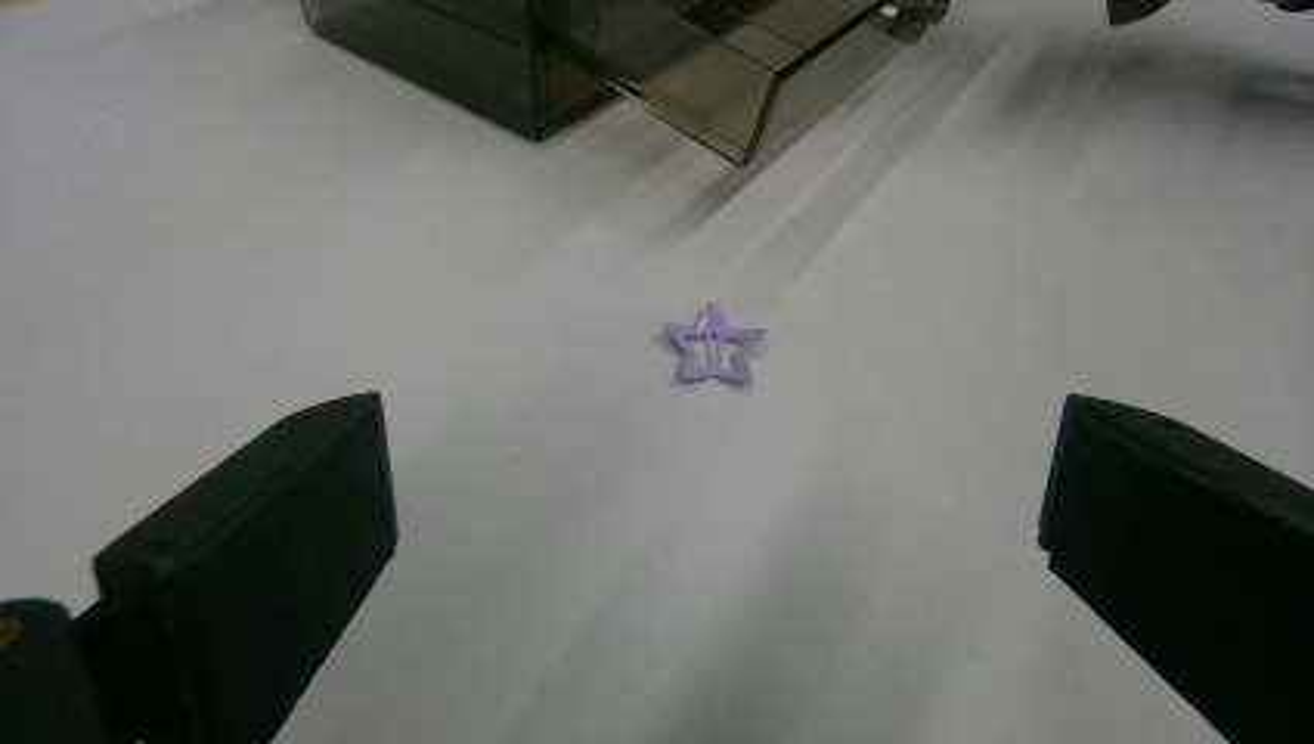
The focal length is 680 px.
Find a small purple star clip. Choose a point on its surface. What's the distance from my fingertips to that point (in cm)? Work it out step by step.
Where the fingertips would meet: at (714, 416), depth: about 11.4 cm
Small purple star clip: at (705, 336), depth: about 19.6 cm
Forward = object depth - fingertip depth = 19.6 - 11.4 = 8.2 cm
Right of the fingertips: about 0.4 cm
Down from the fingertips: about -1.8 cm
Total distance = sqrt(forward^2 + right^2 + down^2) = sqrt(8.2^2 + 0.4^2 + (-1.8)^2) = 8.4 cm
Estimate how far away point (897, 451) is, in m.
0.177
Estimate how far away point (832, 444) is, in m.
0.177
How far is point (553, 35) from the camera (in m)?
0.224
